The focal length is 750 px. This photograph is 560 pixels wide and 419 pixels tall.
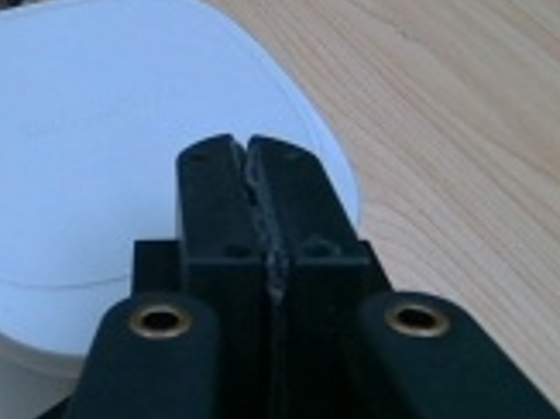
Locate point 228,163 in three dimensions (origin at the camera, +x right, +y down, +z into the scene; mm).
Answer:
(-8, -7, 106)

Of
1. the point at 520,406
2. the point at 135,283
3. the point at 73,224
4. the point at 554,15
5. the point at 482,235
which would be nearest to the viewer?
the point at 520,406

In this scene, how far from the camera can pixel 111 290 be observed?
103 mm

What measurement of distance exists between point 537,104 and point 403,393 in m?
0.302

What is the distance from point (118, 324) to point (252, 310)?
0.016m

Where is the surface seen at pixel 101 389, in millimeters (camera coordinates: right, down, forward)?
(-15, 15, 62)

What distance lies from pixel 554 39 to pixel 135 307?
0.351 metres

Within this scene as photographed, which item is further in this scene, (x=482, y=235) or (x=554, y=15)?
(x=554, y=15)

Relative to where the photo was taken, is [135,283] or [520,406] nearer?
[520,406]

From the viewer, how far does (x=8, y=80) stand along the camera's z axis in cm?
14.1

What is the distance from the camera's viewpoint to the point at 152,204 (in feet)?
0.392

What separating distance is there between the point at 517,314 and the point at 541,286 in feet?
0.055

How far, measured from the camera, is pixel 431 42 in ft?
1.194

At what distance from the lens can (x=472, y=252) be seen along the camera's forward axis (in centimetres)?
28.0

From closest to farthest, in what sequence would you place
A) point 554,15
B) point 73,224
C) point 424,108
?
point 73,224 → point 424,108 → point 554,15

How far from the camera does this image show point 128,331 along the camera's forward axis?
7.0 cm

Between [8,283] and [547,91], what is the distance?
0.301 meters

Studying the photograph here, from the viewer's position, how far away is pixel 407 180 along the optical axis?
30.0 centimetres

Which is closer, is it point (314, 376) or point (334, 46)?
point (314, 376)

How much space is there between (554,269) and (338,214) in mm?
210

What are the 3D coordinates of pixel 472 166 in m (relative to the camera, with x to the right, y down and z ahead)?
(0.075, -0.018, 0.310)

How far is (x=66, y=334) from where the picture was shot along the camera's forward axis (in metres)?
0.095

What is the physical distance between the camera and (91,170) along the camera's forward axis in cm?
12.4
